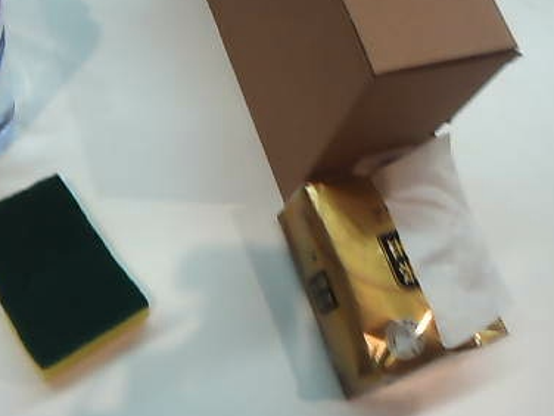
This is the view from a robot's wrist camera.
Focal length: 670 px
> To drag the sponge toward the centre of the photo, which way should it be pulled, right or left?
Right.
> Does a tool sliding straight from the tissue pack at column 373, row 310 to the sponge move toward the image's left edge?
Yes.
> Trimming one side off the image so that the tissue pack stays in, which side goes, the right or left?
Left.
